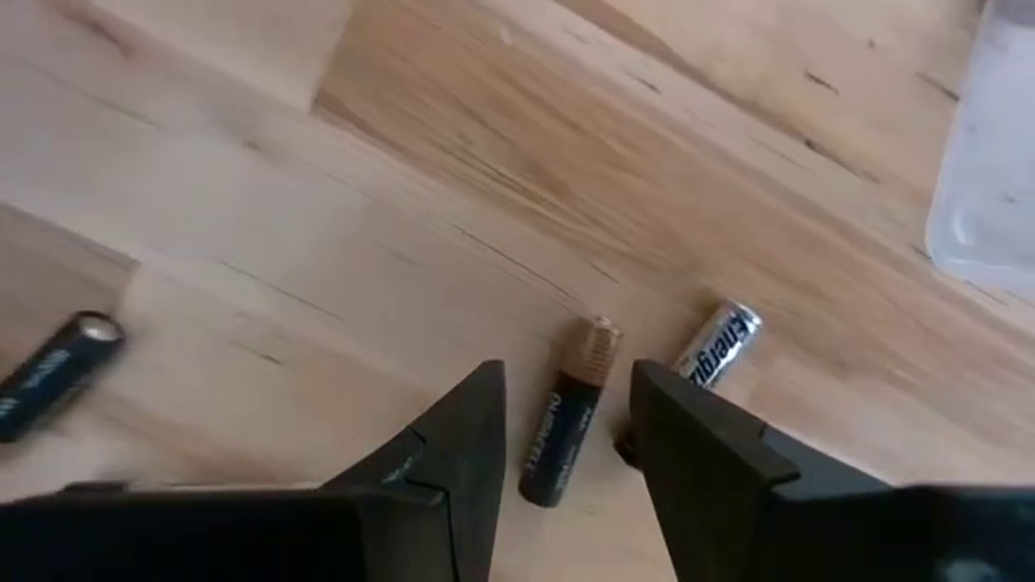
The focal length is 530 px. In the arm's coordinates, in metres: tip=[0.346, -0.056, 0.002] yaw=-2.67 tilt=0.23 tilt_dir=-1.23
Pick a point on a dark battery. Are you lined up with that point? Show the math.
Dark battery: pixel (566, 435)
Spot straight below the gripper: (572, 369)
Error right in the image ≈ -0.001 m
Error up in the image ≈ -0.015 m
Image right, in the arm's axes = (cos(yaw), sin(yaw)) = (cos(-2.67), sin(-2.67)) = (-0.891, -0.454)
Image up, in the arm's axes = (-sin(yaw), cos(yaw)) = (0.454, -0.891)
Move = error right · image right + error up · image up = -0.001 · (-0.891, -0.454) + (-0.015) · (0.454, -0.891) = (-0.006, 0.014) m
New position = tip + move = (0.346, -0.056) + (-0.006, 0.014) = (0.340, -0.042) m
Distance to move = √((-0.006)² + 0.014²) = 0.015 m
Lined up (within 0.02 m)? 0.015 < 0.02, so yes
